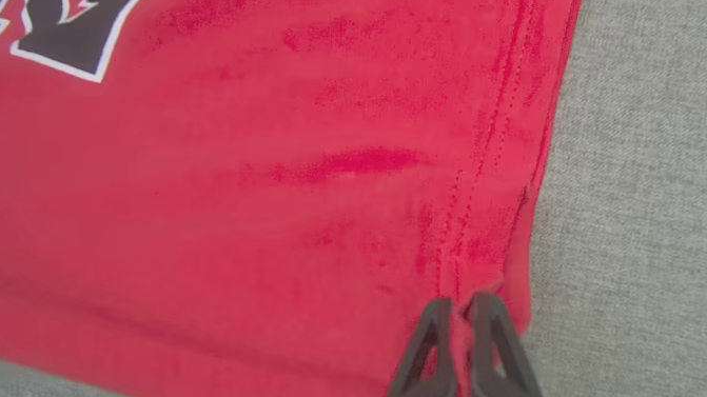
<question>How far does pixel (247, 196) lie from the point of view of this shot?
[1] 1.4 inches
[2] 13.8 inches
[3] 6.4 inches
[4] 3.0 inches</question>
<answer>3</answer>
<question>How far does pixel (673, 374) lie from the point of view of this shot?
[1] 0.8 inches
[2] 1.4 inches
[3] 2.6 inches
[4] 4.9 inches</question>
<answer>4</answer>
<question>How far does pixel (628, 94) lie from the point of view of this shot?
[1] 10.5 inches
[2] 3.2 inches
[3] 5.8 inches</question>
<answer>3</answer>
